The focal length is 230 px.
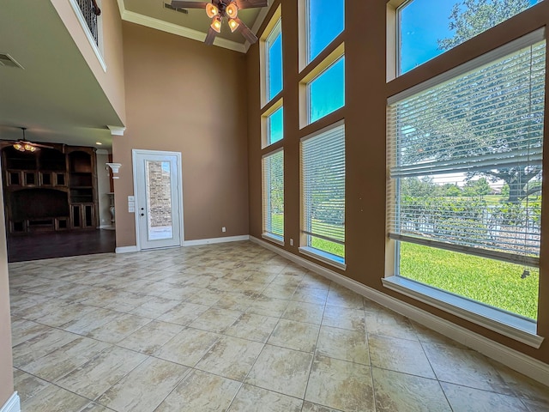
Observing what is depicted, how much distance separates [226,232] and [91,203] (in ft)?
21.1

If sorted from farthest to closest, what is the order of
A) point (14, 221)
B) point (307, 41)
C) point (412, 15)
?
point (14, 221)
point (307, 41)
point (412, 15)

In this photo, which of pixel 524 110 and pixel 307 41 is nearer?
pixel 524 110

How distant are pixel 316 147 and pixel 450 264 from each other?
7.64 feet

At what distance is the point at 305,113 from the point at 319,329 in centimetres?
327

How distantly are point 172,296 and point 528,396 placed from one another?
315 cm

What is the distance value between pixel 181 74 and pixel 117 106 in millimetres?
1844

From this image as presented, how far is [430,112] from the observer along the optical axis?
82.8 inches

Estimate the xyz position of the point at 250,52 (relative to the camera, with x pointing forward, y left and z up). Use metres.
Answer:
(5.87, 0.63, 3.93)

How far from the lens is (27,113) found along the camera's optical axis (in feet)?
15.3

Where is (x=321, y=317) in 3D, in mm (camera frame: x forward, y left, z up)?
(2318, -474, -1125)

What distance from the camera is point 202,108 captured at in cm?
572

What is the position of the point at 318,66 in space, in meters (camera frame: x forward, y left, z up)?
(3.44, -0.66, 2.09)

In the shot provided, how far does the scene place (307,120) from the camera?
3.89 m

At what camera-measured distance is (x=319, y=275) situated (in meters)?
3.53

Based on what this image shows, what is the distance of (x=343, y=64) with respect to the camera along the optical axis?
3.14m

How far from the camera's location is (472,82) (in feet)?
5.96

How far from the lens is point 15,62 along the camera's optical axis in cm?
270

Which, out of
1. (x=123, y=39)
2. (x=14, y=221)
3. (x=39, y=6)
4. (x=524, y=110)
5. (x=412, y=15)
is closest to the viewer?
(x=524, y=110)

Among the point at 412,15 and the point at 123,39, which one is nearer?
the point at 412,15

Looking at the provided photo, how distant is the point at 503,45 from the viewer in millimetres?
1620

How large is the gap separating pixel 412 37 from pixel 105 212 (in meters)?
10.8

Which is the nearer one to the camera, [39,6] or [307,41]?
[39,6]
